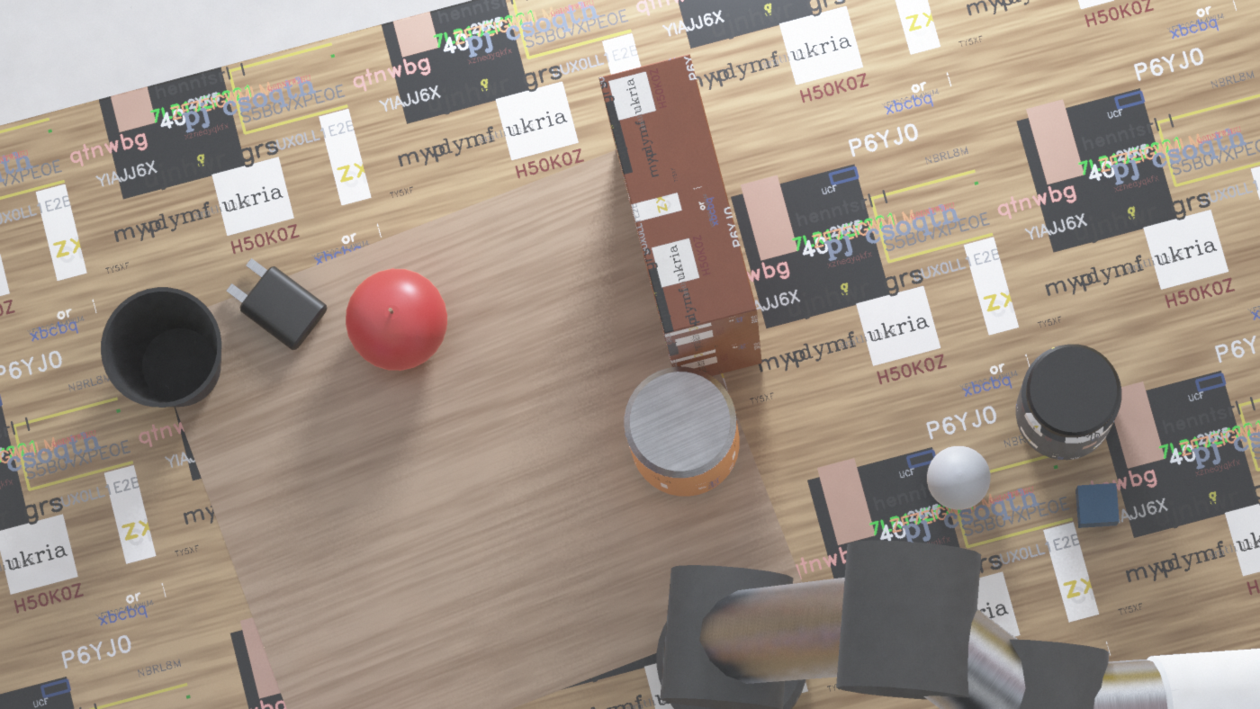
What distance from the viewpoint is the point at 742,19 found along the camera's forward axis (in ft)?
9.69

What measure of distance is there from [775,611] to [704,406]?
26.5 cm

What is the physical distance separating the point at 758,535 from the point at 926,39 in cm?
36.4

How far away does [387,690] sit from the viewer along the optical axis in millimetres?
2893

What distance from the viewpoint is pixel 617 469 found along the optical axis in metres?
2.91

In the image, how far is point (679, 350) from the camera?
277.3cm

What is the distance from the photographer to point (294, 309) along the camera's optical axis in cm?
291.9

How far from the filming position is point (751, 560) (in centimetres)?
289.5

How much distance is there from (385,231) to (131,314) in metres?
0.19

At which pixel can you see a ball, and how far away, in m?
(958, 478), 2.855 m

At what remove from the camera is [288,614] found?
290.4 cm

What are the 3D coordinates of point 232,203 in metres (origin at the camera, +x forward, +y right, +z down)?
(2.949, -0.275, -0.104)

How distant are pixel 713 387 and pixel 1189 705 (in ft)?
1.50

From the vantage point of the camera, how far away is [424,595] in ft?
9.52

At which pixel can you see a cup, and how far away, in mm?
(162,348), 2931 mm

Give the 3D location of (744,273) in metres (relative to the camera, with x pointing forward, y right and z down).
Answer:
(2.695, 0.072, -0.051)
